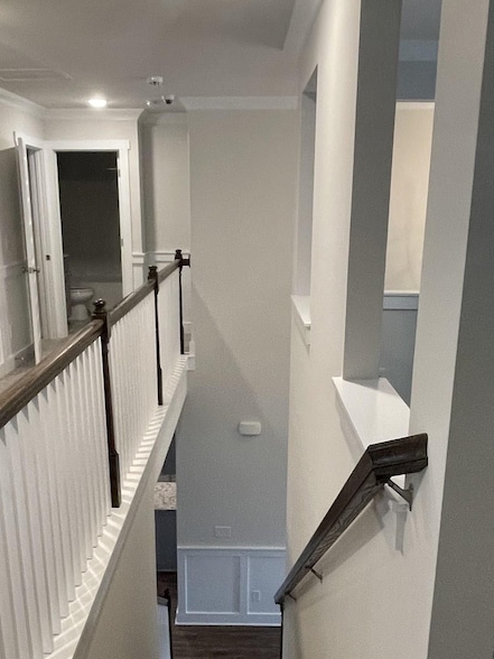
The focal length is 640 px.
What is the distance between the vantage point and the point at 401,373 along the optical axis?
14.1ft

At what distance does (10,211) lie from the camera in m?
5.62

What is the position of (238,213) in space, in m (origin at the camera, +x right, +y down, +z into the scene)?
(-0.08, -0.99, 5.58)

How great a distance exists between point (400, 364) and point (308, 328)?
119cm

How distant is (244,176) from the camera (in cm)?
555

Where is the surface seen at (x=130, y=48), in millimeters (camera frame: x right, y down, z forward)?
(-682, -1630, 3855)

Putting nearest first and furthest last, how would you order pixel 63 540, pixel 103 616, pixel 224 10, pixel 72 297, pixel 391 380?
pixel 63 540 → pixel 103 616 → pixel 224 10 → pixel 391 380 → pixel 72 297

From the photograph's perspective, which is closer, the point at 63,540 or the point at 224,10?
the point at 63,540

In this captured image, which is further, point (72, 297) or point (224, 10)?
point (72, 297)

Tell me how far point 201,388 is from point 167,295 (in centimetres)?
137

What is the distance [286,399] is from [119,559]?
3.45m

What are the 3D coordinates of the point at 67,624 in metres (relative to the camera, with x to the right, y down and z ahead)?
(-0.56, 0.93, 1.93)

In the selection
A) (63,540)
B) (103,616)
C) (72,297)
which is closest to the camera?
(63,540)

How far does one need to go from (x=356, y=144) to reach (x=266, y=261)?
3546 millimetres

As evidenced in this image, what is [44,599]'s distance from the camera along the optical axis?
176cm

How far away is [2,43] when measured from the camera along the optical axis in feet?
12.3

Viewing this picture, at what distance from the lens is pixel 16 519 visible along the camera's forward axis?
155 centimetres

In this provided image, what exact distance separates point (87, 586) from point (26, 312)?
4.29 m

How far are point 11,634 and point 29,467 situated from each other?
0.41 m

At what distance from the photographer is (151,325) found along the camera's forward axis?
12.7 ft

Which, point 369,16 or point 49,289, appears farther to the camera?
point 49,289

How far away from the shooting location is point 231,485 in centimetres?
604

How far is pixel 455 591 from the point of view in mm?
1093
